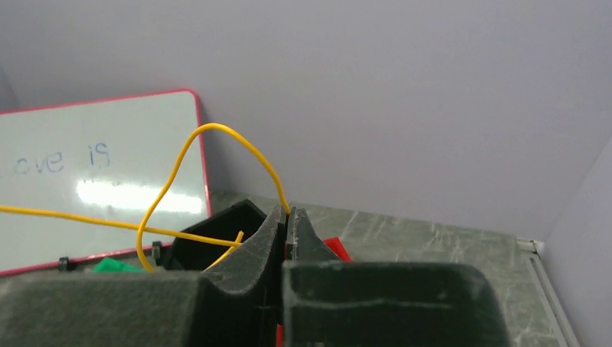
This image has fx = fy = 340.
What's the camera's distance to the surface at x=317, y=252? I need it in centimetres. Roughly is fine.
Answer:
Maybe 9 cm.
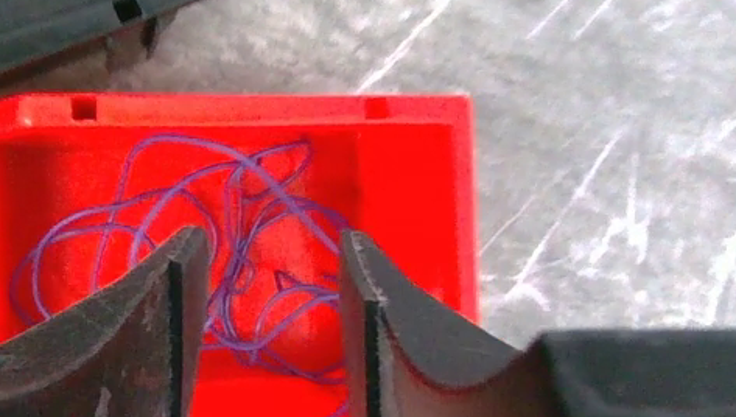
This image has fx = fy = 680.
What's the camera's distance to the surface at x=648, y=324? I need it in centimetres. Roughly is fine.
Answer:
Maybe 36 cm.
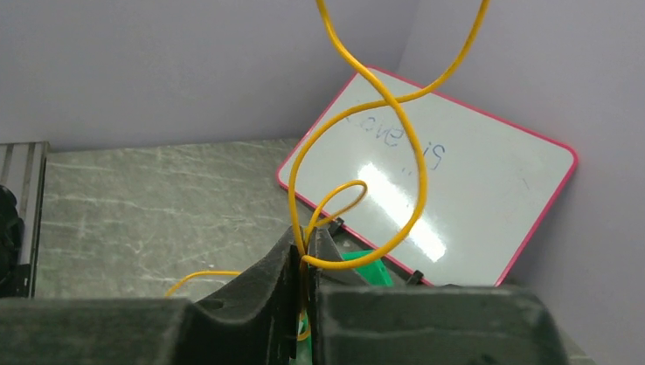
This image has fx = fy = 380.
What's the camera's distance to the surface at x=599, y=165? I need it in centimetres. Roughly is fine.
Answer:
Maybe 55 cm.
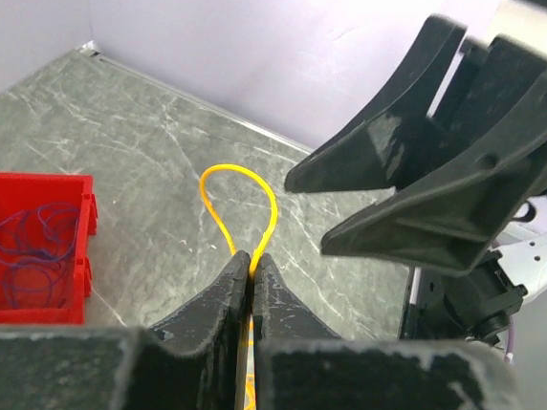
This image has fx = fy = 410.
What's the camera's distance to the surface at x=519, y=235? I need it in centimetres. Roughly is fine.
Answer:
Maybe 73 cm.
